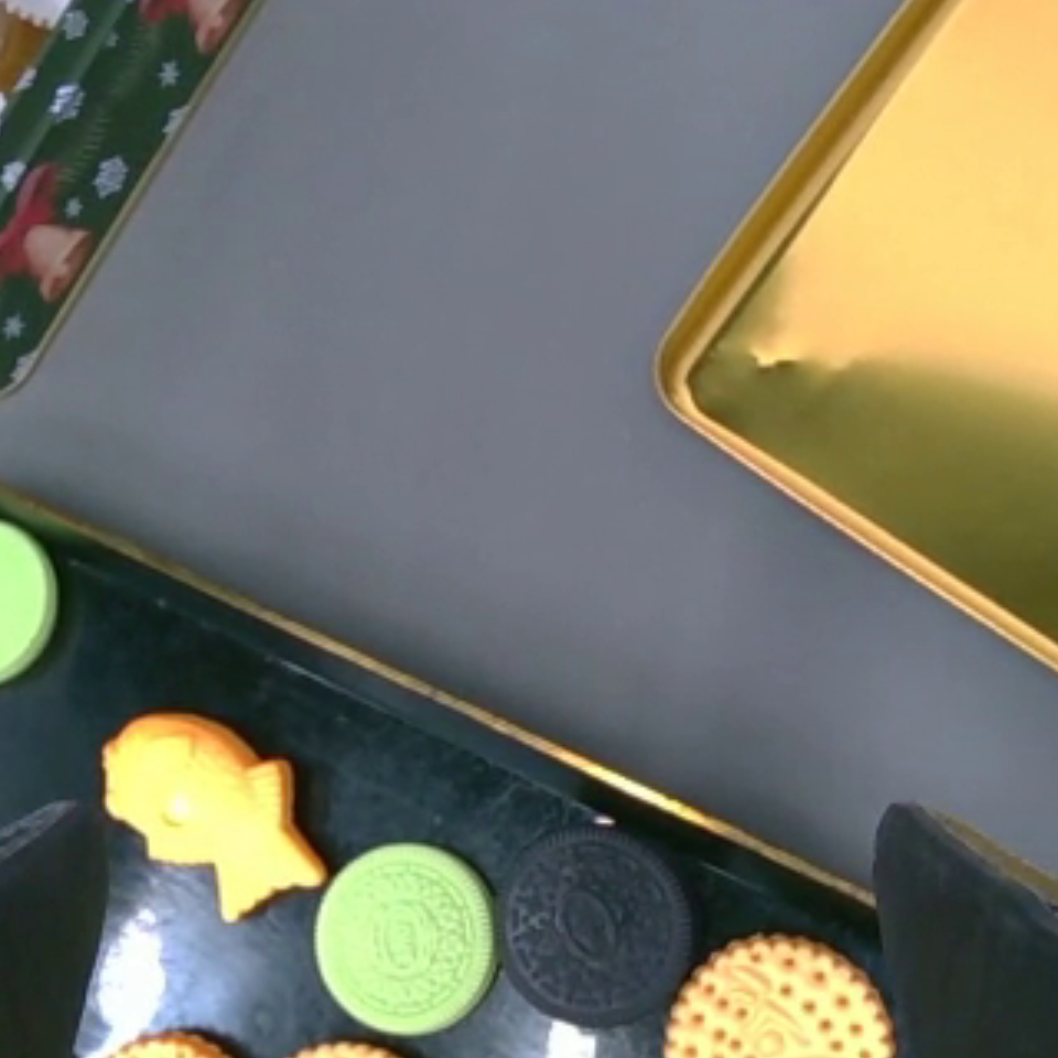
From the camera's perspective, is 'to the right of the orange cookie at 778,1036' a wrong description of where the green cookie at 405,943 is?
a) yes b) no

a) yes

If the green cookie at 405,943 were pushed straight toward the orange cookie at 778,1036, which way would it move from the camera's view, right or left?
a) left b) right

b) right

